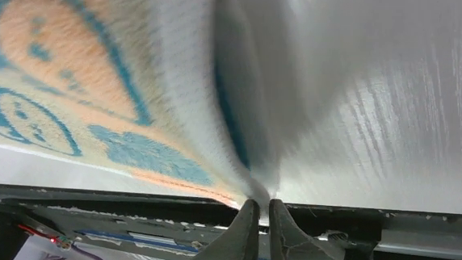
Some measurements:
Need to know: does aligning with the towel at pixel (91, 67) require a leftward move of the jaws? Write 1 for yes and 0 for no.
1

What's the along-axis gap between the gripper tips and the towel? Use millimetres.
Looking down the gripper's axis, the fingertips are behind the towel by 18 mm.

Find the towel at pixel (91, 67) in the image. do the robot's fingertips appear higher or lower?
In the image, the robot's fingertips appear lower than the towel at pixel (91, 67).

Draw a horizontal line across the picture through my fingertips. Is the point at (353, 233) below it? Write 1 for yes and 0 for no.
1.

